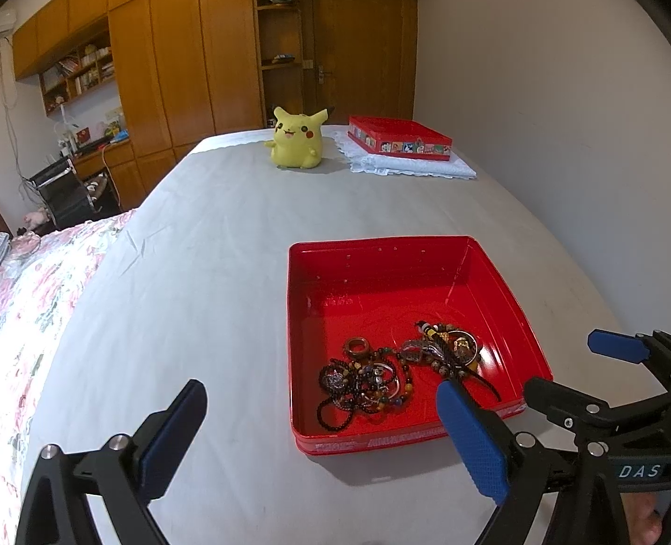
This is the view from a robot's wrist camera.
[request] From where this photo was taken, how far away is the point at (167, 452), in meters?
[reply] about 0.066 meters
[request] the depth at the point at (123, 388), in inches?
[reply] about 9.9 inches
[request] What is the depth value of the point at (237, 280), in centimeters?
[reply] about 38.7 centimeters
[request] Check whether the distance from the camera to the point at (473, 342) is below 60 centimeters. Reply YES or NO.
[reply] YES
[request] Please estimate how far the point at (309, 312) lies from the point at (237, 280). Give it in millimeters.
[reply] about 119 millimeters
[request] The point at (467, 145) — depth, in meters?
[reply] about 1.641 meters
